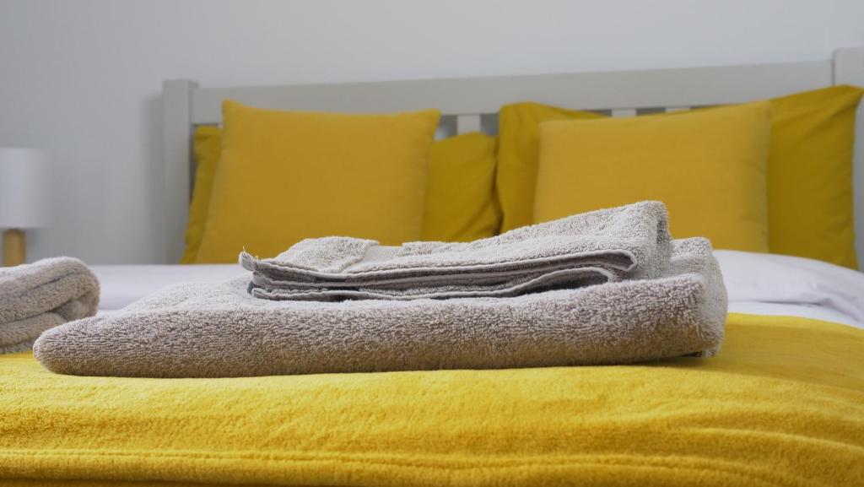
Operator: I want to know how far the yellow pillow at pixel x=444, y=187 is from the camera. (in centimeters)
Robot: 284.6
